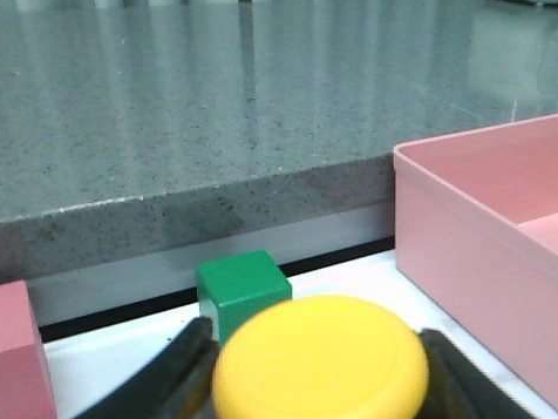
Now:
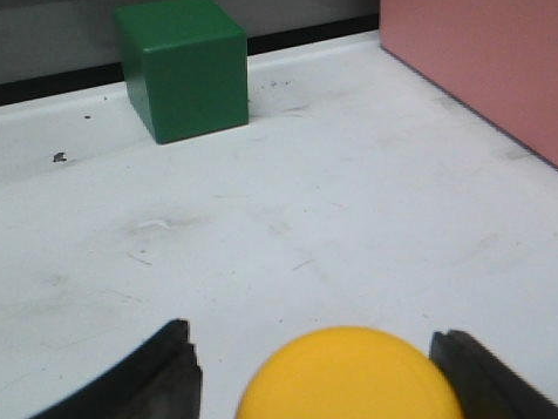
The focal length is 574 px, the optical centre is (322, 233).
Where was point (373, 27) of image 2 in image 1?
[388, 248]
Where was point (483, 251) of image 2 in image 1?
out of view
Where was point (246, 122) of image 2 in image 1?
hidden
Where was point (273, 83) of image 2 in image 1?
hidden
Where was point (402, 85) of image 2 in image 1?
[414, 305]
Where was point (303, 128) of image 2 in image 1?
hidden
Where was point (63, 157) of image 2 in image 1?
hidden
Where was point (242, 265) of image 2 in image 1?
out of view
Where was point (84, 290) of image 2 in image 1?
out of view
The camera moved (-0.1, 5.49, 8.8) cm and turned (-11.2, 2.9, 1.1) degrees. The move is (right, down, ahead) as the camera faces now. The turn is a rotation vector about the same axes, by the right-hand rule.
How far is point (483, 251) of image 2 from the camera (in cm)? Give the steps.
Match in image 1: out of view, so can't triangulate
Depth ≈ 23.6 cm
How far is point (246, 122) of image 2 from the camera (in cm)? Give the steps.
Match in image 1: hidden, so can't triangulate
Depth ≈ 29.5 cm
